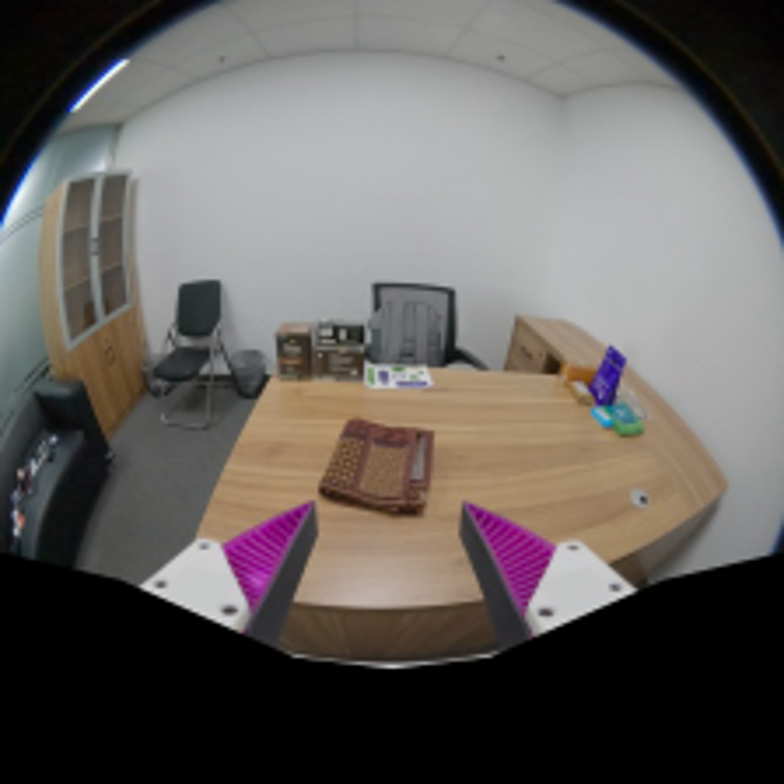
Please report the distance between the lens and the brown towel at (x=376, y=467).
The camera is 55.7 cm from the brown towel at (x=376, y=467).
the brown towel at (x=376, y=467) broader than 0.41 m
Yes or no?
No.
